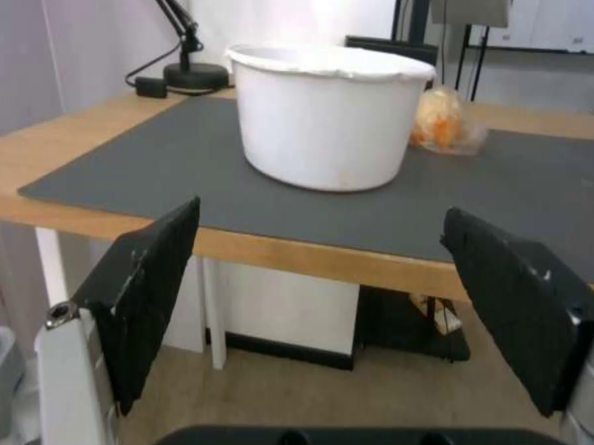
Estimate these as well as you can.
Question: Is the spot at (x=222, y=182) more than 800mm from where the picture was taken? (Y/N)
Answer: N

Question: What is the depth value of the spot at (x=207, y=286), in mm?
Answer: Close to 1088mm.

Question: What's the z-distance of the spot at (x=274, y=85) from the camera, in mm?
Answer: Maybe 293mm.

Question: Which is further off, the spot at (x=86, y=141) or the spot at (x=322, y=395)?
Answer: The spot at (x=322, y=395) is the farther one.

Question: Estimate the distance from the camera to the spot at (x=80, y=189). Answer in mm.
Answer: Approximately 304mm.

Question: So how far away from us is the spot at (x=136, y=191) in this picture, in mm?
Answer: I'd estimate 312mm.

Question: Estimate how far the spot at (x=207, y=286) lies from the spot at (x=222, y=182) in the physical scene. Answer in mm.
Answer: Around 804mm.

